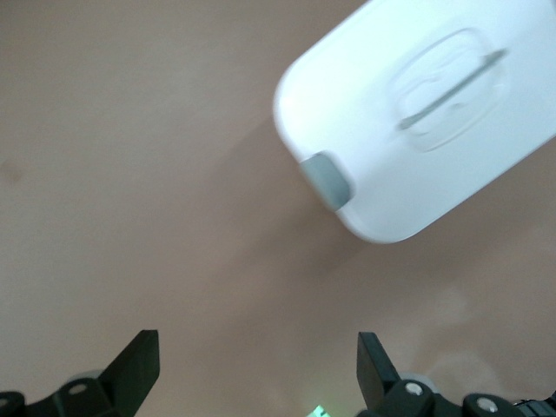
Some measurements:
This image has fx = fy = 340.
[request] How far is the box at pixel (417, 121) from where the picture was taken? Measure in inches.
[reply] 14.3
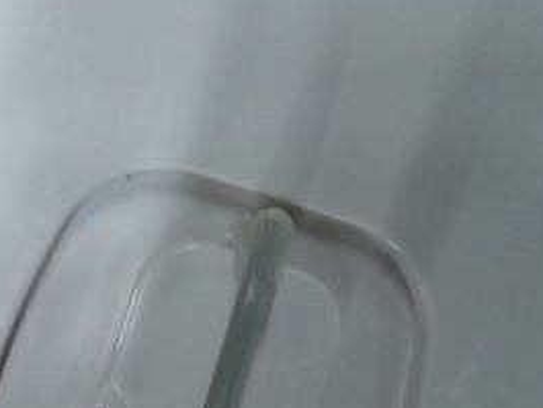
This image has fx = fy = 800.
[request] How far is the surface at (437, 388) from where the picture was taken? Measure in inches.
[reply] 7.8
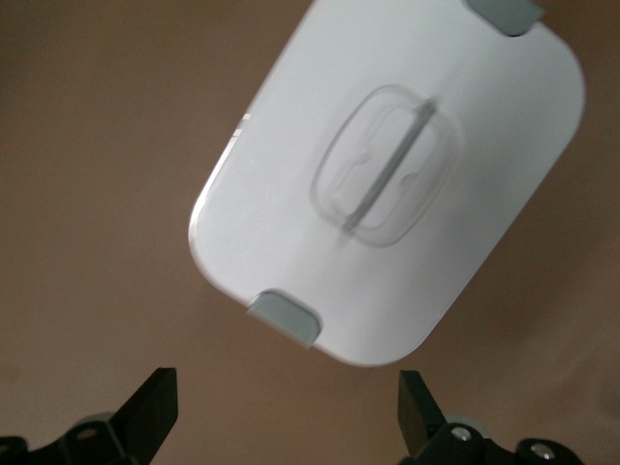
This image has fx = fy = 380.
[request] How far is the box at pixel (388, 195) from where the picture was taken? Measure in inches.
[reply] 12.8
